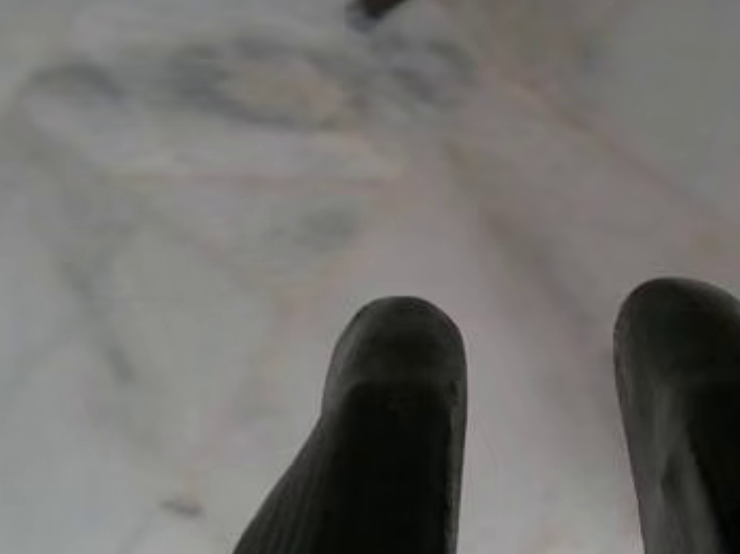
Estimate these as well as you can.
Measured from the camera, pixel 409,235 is 26 inches away.
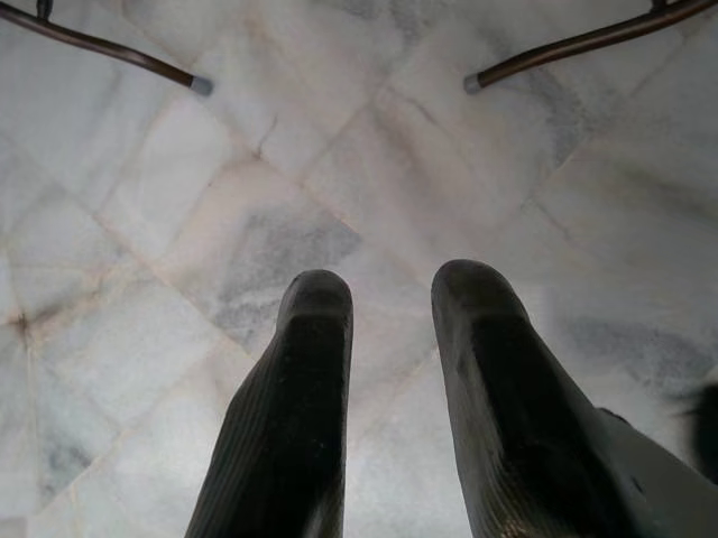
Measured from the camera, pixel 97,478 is 28 inches away.
